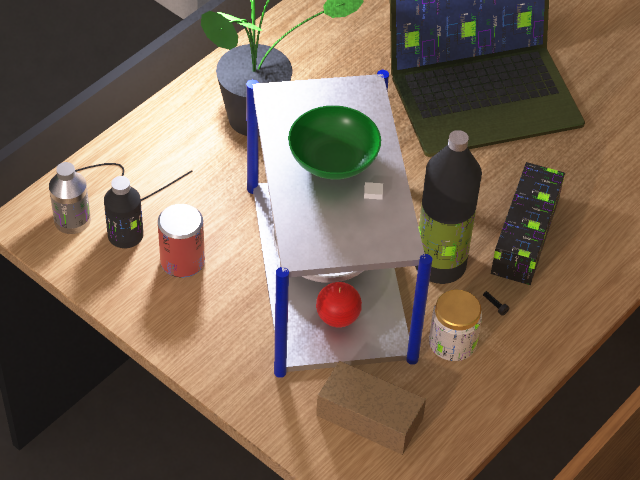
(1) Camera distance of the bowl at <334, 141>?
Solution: 2.50m
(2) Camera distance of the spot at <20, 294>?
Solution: 2.93m
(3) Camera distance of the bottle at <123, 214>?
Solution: 2.62m
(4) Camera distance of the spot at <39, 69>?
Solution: 3.94m
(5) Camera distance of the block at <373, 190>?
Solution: 2.43m
